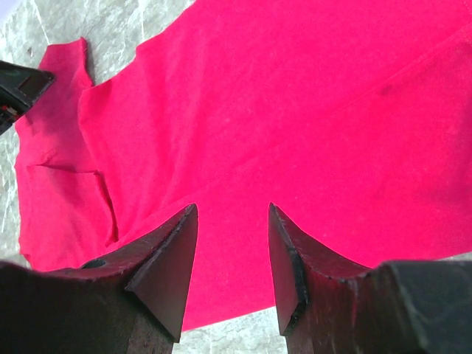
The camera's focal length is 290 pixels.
Question: From the wrist camera, does the cloth located at 321,110 show up left or right of the gripper?
Answer: right

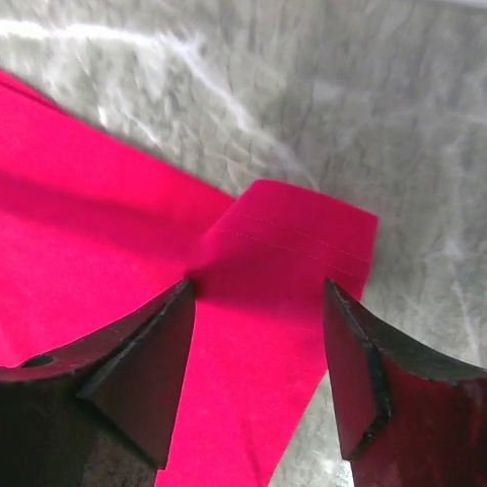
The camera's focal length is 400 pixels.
Question: From the wrist camera, does the cloth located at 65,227 show up left or right of the gripper?
Answer: left

